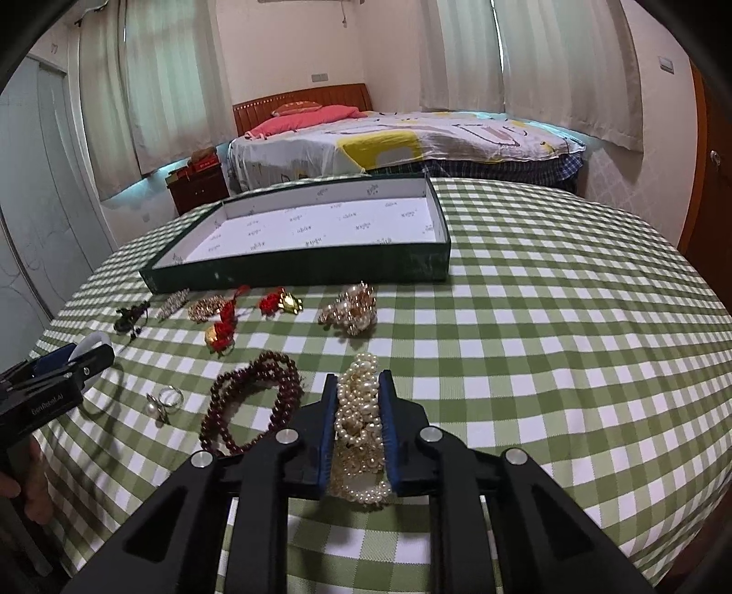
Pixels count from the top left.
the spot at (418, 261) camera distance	0.199 meters
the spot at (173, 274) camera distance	0.241 meters
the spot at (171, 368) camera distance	0.178 meters
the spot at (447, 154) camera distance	0.637 meters
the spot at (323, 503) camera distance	0.102 meters
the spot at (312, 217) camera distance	0.347 meters
